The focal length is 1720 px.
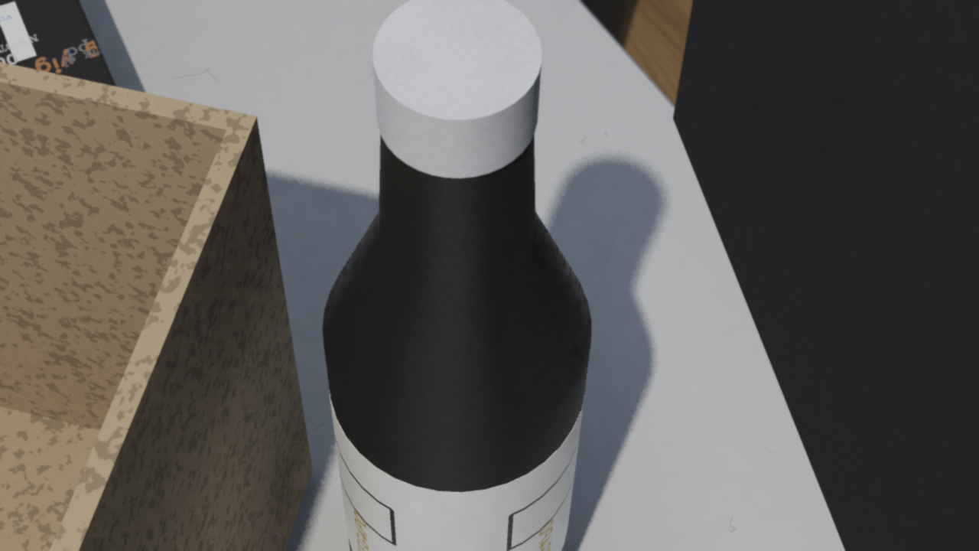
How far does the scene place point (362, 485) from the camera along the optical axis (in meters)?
0.404

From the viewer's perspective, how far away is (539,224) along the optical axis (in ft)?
1.160

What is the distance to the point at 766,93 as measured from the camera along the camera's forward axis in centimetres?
39.8

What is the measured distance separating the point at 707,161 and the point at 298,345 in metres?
0.152

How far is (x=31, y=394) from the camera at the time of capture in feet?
1.663

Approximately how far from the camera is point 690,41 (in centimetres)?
44.9

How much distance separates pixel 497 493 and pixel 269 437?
0.084 m

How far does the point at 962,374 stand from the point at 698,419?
0.680 feet

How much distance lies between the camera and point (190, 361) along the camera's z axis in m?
0.361

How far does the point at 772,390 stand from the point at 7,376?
231mm

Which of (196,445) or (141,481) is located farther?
(196,445)

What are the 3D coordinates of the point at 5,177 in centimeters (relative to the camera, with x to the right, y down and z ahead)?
(-11.5, -2.3, 40.8)

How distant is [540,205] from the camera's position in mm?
569

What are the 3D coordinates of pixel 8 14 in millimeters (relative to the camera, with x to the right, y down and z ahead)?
(-158, -86, 564)

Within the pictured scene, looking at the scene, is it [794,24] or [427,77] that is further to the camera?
[794,24]

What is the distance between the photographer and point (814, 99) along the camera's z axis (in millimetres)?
368

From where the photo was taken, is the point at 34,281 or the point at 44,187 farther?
the point at 34,281
